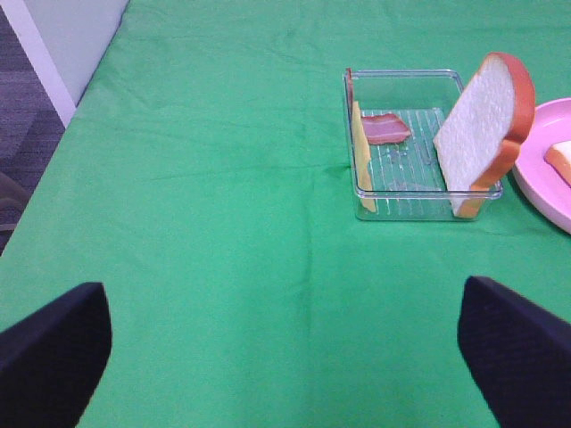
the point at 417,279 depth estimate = 398 millimetres
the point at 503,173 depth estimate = 386 millimetres
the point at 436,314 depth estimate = 377 millimetres
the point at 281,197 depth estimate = 461 millimetres
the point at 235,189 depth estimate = 470 millimetres
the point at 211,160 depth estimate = 498 millimetres
